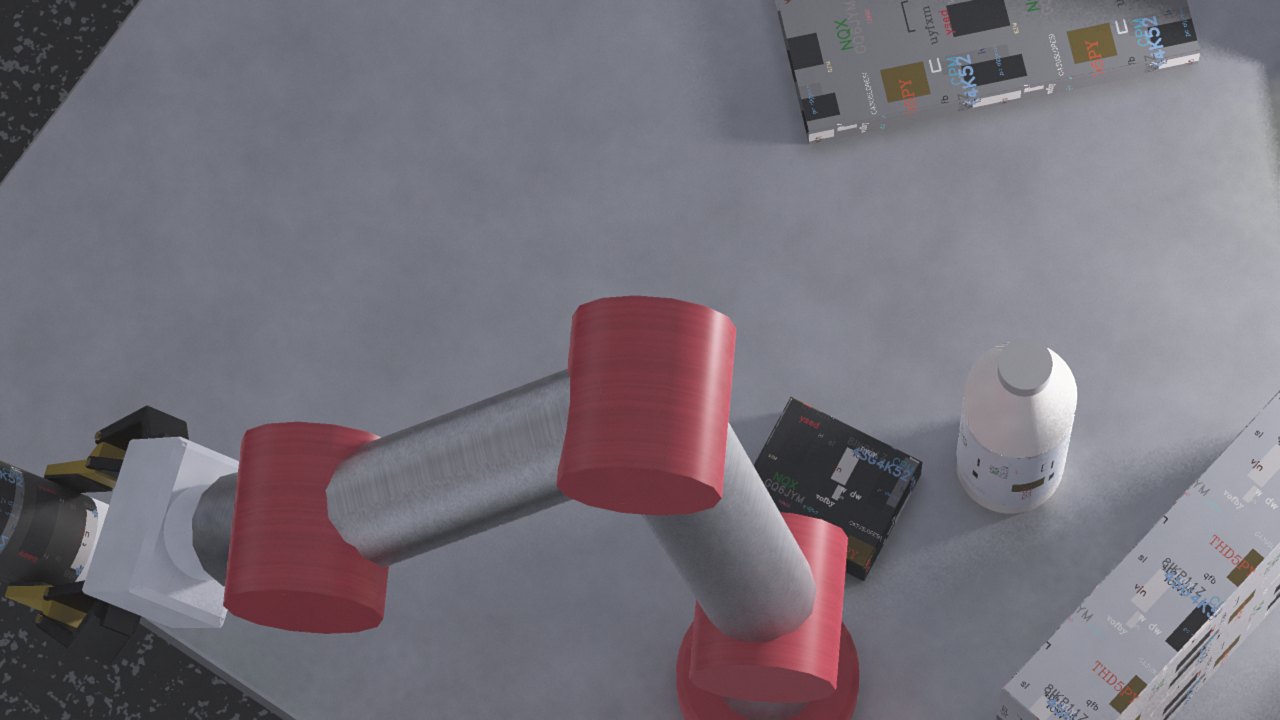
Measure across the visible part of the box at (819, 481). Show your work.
True size ≈ 8.7 cm
Edges: (761, 451), (895, 522)
Size in pixels = sqrt((895 - 761)^2 + (522 - 451)^2) = 152 px
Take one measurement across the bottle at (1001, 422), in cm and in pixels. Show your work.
True size ≈ 6.1 cm
Edges: (961, 417), (1070, 433)
Size in pixels = sqrt((1070 - 961)^2 + (433 - 417)^2) = 110 px
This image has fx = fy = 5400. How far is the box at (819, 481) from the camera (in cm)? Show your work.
Distance from the camera = focal length * true size / size in pixels = 5400 * 8.7 / 152 = 309.1 cm
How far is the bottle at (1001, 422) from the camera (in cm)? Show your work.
Distance from the camera = focal length * true size / size in pixels = 5400 * 6.1 / 110 = 299.5 cm
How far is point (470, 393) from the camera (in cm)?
316.1
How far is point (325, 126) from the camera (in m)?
3.21
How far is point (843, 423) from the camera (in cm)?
312.2
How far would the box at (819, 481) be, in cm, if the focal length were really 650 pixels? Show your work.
Distance from the camera = focal length * true size / size in pixels = 650 * 8.7 / 152 = 37.2 cm
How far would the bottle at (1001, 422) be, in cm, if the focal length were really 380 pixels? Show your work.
Distance from the camera = focal length * true size / size in pixels = 380 * 6.1 / 110 = 21.1 cm
